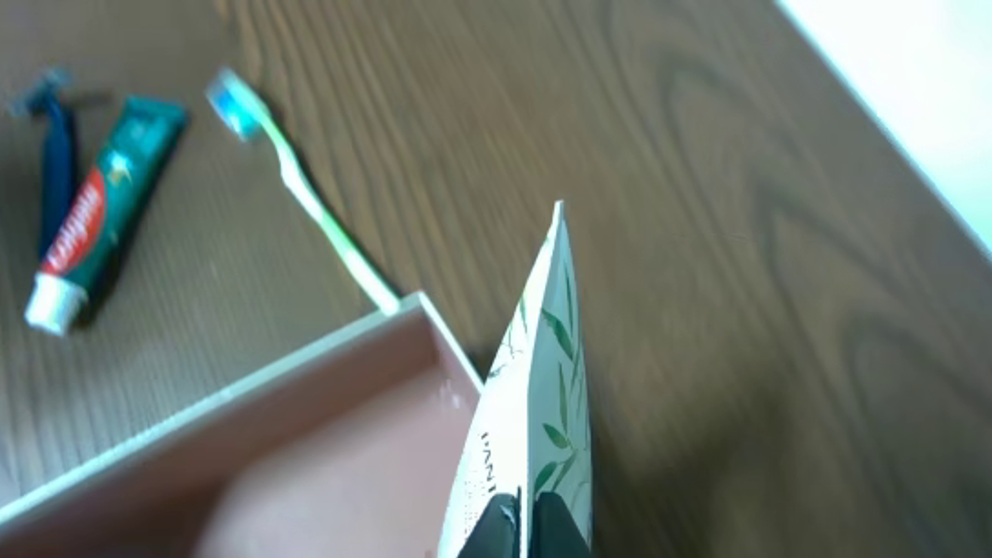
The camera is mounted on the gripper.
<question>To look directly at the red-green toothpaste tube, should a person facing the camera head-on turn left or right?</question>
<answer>Right.</answer>
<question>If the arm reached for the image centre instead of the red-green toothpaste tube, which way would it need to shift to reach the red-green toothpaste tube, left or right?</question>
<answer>Left.</answer>
